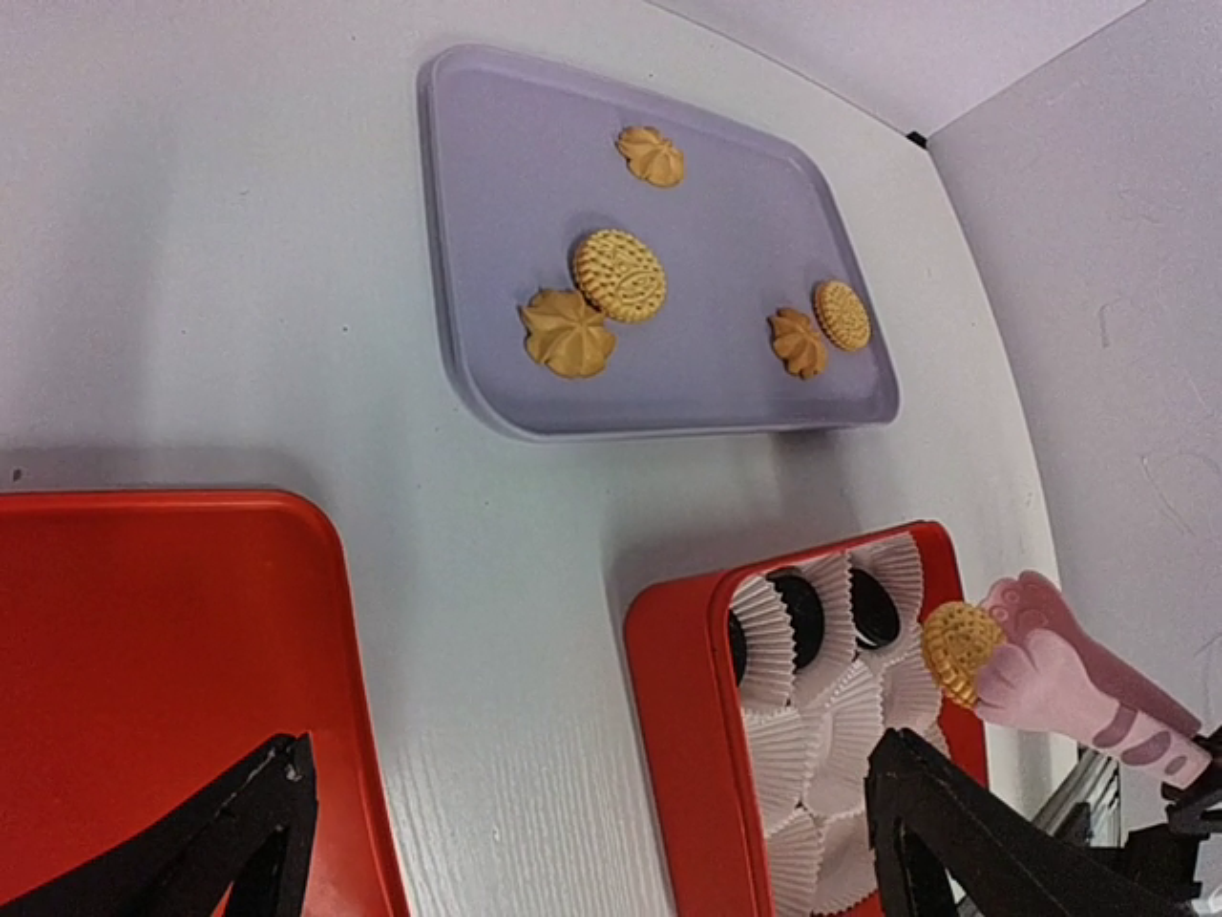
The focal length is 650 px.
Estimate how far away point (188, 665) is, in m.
0.17
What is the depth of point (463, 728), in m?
0.22
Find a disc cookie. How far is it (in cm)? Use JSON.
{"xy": [617, 272], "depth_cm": 29.8}
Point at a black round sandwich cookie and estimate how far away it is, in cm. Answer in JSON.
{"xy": [875, 616], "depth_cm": 31.3}
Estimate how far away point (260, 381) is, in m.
0.21
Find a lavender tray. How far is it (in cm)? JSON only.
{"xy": [524, 167], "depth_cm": 30.3}
